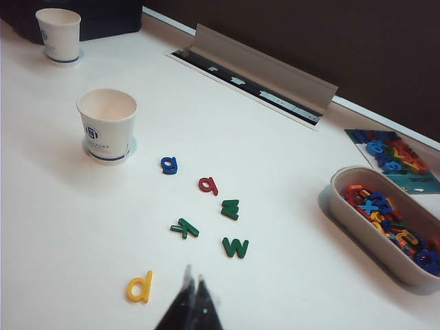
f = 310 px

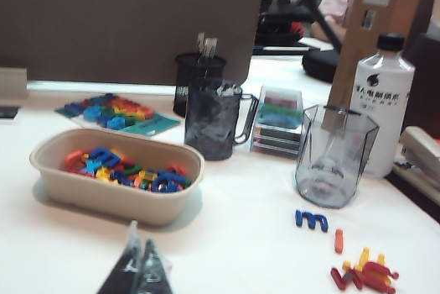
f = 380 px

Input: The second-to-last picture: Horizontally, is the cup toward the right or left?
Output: Left.
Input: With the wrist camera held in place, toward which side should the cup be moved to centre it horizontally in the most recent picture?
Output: Left.
